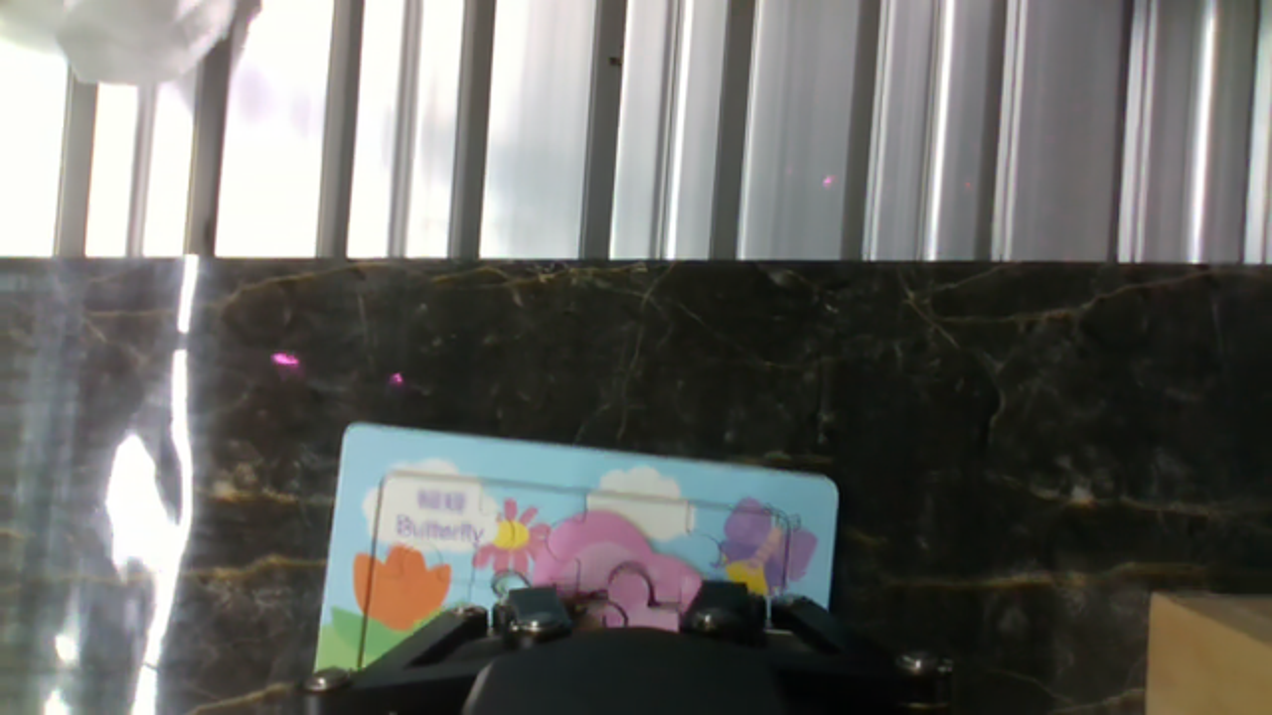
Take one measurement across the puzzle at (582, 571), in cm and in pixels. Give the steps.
Physical size ≈ 14.7 cm
Endpoints: (333, 544), (827, 598)
Apparent size = √((827 − 333)² + (598 − 544)²) = 497 px
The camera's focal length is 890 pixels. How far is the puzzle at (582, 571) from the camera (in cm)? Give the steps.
Depth = focal length × physical size / apparent size = 890 × 14.7 / 497 = 26.3 cm
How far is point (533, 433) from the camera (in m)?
0.271
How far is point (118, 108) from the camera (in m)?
0.275
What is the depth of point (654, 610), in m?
0.266
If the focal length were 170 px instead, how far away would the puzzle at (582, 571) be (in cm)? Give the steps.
Depth = focal length × physical size / apparent size = 170 × 14.7 / 497 = 5.0 cm
